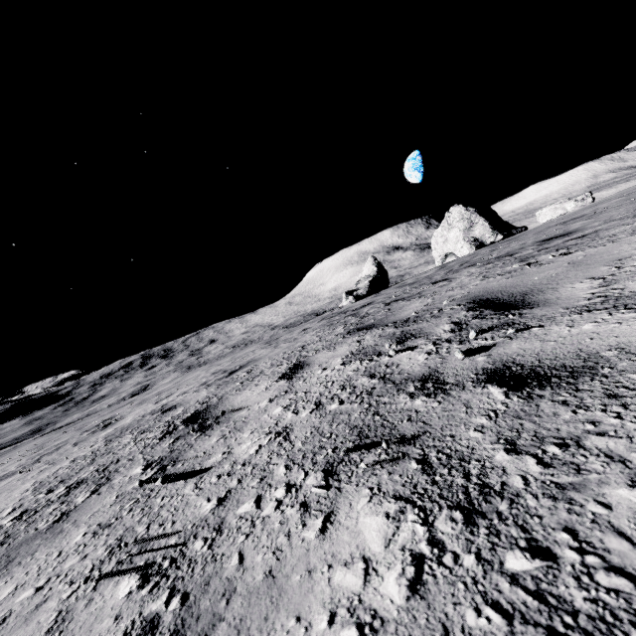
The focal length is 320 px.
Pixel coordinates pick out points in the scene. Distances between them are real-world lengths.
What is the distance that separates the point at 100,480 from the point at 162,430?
780 millimetres

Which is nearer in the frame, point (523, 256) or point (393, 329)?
point (393, 329)

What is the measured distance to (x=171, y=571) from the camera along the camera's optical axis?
3.35 ft

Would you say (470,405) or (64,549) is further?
(64,549)

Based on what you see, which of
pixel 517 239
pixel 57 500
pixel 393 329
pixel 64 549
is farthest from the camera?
pixel 517 239

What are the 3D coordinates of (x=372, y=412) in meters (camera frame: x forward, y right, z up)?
(1.52, 0.26, -0.45)

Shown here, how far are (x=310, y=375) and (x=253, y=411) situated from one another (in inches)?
23.4

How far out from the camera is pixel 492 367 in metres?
1.44

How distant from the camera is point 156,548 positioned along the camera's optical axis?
119 cm

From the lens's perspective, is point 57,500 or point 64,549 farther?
point 57,500

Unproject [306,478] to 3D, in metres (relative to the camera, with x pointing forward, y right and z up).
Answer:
(1.21, -0.04, -0.61)

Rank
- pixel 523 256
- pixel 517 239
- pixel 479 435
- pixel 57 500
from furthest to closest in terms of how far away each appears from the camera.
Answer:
pixel 517 239 → pixel 523 256 → pixel 57 500 → pixel 479 435

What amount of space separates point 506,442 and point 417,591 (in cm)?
50

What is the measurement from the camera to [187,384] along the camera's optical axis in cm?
736

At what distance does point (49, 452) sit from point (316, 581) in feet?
22.0

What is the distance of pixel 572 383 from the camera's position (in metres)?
1.08

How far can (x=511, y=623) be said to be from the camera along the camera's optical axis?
1.72 feet

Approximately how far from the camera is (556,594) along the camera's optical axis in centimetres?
54

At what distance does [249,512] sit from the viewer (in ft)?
3.80

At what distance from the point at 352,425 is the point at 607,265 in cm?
212

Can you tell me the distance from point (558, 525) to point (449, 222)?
35.2 metres

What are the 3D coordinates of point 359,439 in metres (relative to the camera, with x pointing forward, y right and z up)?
(1.33, 0.17, -0.51)

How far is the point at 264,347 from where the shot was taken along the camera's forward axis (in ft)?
29.2
